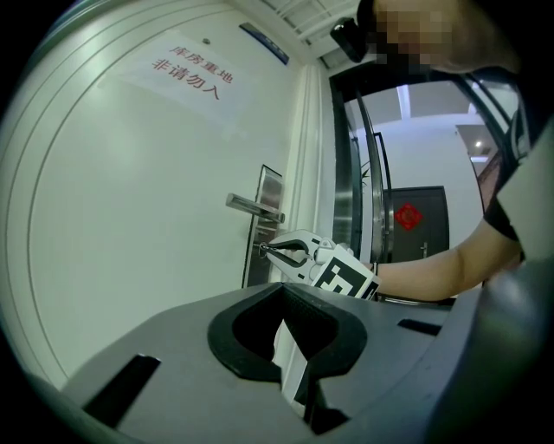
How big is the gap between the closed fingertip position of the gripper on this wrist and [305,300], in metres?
0.03

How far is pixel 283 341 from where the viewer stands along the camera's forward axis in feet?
0.99

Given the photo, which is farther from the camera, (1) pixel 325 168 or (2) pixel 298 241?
(1) pixel 325 168

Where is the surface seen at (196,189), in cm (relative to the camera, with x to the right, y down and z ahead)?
(-14.8, -5.8, 21.3)

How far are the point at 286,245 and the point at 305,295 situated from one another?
0.564 feet

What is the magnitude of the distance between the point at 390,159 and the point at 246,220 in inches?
173.69

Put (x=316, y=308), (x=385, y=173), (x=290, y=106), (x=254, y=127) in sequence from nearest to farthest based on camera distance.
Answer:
(x=316, y=308) → (x=254, y=127) → (x=290, y=106) → (x=385, y=173)

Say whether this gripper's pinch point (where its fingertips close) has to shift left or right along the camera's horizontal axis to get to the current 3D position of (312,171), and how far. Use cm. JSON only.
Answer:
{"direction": "right", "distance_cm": 10.2}

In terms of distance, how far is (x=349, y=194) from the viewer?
55.3 cm

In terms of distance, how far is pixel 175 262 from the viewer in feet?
0.60

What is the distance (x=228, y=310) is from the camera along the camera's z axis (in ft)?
0.20

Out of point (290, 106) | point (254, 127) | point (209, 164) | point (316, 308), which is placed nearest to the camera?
point (316, 308)

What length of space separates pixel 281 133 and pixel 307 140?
0.10 metres

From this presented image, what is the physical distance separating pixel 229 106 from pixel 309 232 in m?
0.35

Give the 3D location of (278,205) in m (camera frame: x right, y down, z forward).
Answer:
(0.000, -0.041, 0.349)

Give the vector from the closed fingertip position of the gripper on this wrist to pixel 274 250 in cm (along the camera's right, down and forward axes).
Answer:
(-1.5, 0.6, 15.1)

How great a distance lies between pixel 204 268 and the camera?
0.22 metres

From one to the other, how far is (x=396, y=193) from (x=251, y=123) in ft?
13.43

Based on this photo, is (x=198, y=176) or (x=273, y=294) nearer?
(x=273, y=294)

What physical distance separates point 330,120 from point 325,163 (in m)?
0.38

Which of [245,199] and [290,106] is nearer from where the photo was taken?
[245,199]

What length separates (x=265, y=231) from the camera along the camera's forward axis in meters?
0.32

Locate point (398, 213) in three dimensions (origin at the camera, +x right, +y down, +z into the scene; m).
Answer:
(3.108, -0.190, 2.663)

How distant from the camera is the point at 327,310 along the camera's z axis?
0.06 metres

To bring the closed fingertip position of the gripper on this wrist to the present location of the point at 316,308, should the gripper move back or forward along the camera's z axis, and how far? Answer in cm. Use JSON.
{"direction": "back", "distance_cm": 4.2}

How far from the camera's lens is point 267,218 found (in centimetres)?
26.2

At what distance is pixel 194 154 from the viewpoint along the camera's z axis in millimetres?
204
